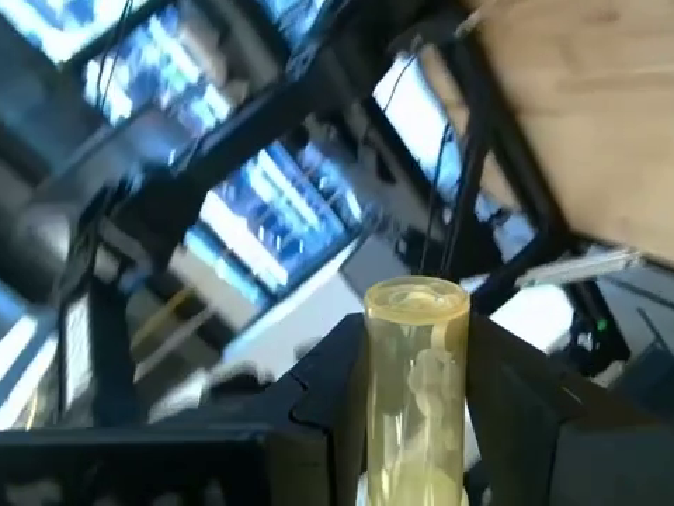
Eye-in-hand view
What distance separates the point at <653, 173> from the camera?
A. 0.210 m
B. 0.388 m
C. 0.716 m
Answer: B. 0.388 m
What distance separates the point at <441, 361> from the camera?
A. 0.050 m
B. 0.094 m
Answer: B. 0.094 m
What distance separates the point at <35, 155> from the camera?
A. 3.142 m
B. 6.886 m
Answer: A. 3.142 m
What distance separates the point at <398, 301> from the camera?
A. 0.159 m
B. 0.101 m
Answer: B. 0.101 m
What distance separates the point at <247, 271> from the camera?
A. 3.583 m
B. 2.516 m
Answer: A. 3.583 m
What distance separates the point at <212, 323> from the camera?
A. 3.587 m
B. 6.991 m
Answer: A. 3.587 m
